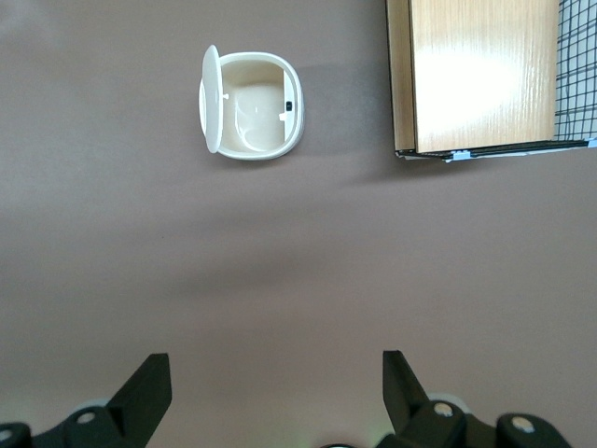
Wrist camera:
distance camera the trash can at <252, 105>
57.4 cm
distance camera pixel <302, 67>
56.3 cm
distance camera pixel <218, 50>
56.7 cm
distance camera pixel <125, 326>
67.3 cm
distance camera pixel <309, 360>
65.7 cm
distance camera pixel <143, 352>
68.0 cm
